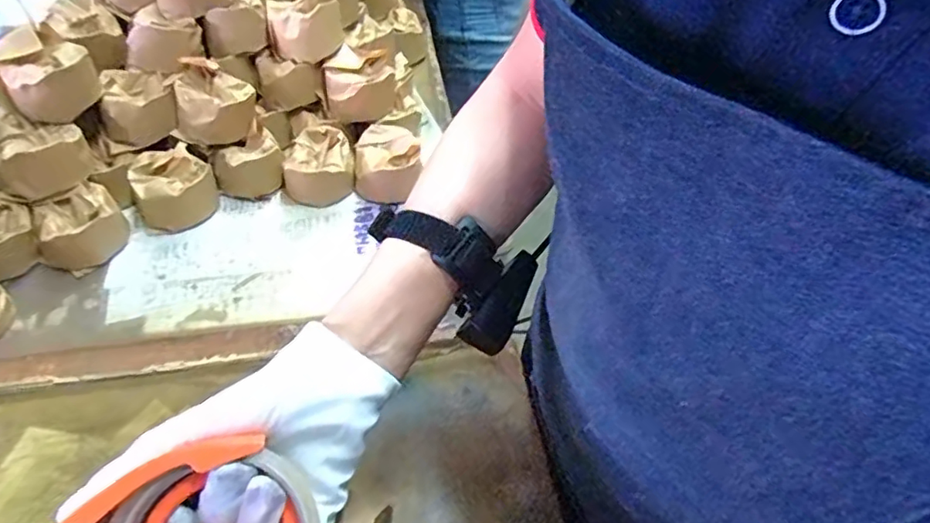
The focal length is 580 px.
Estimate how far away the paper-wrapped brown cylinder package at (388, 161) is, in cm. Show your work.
Endpoints: (388, 119), (388, 204)
Physical span ≈ 9.5 cm
Apparent span = 204 − 119 = 85 px
Depth = focal length × physical span ÷ apparent span = 580 × 9.5 ÷ 85 = 64.8 cm
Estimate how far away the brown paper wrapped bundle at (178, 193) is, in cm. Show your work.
Endpoints: (157, 150), (181, 232)
Physical span ≈ 8.9 cm
Apparent span = √((181 − 157)² + (232 − 150)²) = 85 px
Depth = focal length × physical span ÷ apparent span = 580 × 8.9 ÷ 85 = 60.7 cm
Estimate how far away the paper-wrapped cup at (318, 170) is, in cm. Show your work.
Endpoints: (319, 122), (319, 207)
Physical span ≈ 9.3 cm
Apparent span = 207 − 122 = 85 px
Depth = focal length × physical span ÷ apparent span = 580 × 9.3 ÷ 85 = 63.5 cm
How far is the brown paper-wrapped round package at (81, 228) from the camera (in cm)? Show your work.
Endpoints: (38, 251), (123, 212)
Physical span ≈ 9.0 cm
Apparent span = √((123 − 38)² + (251 − 212)²) = 94 px
Depth = focal length × physical span ÷ apparent span = 580 × 9.0 ÷ 94 = 55.5 cm
